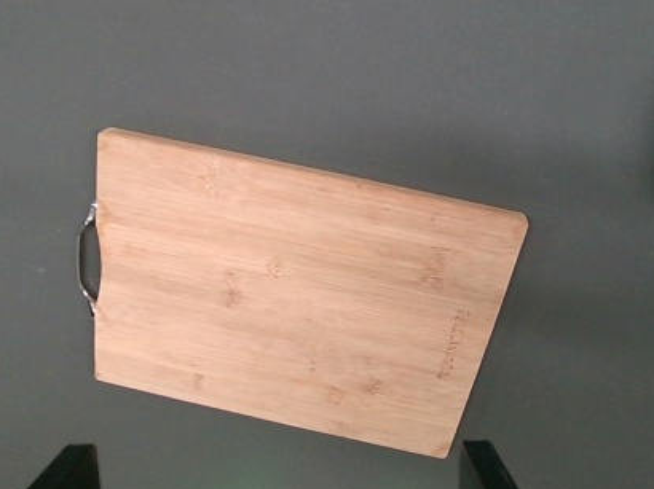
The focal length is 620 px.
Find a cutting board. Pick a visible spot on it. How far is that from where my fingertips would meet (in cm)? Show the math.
Where the fingertips would meet: at (281, 482), depth ≈ 16.4 cm
Cutting board: at (284, 290), depth ≈ 50.4 cm
Forward = object depth - fingertip depth = 50.4 - 16.4 = 34.0 cm
Right of the fingertips ≈ -1.9 cm
Down from the fingertips ≈ -2.8 cm
Straight-line distance = √(forward² + right² + down²) = √(34.0² + (-1.9)² + (-2.8)²) = 34.2 cm
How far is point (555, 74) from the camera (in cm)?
42.3
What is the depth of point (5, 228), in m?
0.529
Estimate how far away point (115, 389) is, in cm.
58.7
